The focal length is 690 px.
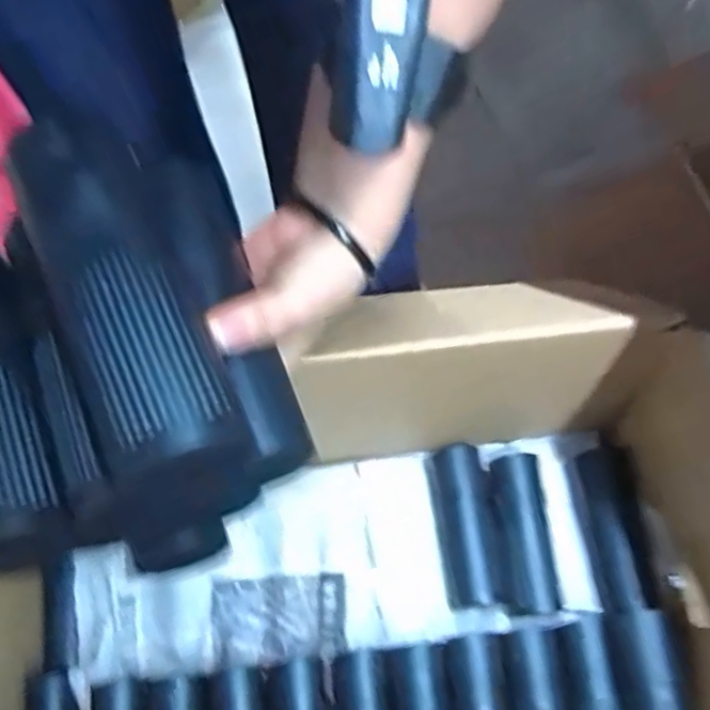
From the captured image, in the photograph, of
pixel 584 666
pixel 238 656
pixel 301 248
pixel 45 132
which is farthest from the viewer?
pixel 238 656

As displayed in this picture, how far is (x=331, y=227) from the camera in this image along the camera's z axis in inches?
14.25

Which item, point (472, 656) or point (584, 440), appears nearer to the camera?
point (472, 656)

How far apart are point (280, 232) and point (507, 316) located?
30.5 cm

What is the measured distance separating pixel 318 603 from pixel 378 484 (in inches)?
5.60

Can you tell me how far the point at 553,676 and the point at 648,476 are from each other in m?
0.211

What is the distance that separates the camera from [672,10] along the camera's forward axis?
123.6 centimetres

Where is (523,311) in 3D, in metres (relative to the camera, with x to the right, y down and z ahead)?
(0.151, -0.033, 0.621)

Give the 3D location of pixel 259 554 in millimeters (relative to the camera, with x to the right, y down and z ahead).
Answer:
(-101, 218, 717)

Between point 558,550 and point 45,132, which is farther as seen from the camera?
point 558,550

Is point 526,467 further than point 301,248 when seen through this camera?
Yes

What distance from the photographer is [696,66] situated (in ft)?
3.999

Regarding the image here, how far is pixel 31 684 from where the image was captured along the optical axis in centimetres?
68.9

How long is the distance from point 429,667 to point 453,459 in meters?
0.212

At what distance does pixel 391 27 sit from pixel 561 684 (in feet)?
1.858

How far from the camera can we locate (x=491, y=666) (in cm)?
61.8

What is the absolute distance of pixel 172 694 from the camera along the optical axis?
623 millimetres

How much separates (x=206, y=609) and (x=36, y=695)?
19.5 centimetres

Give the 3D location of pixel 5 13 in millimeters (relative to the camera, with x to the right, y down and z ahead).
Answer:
(-220, -209, 493)

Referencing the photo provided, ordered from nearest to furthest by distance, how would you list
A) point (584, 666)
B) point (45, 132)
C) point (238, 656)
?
point (45, 132)
point (584, 666)
point (238, 656)

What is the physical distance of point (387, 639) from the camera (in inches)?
26.40

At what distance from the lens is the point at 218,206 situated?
38.3cm

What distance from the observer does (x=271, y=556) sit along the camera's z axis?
716mm
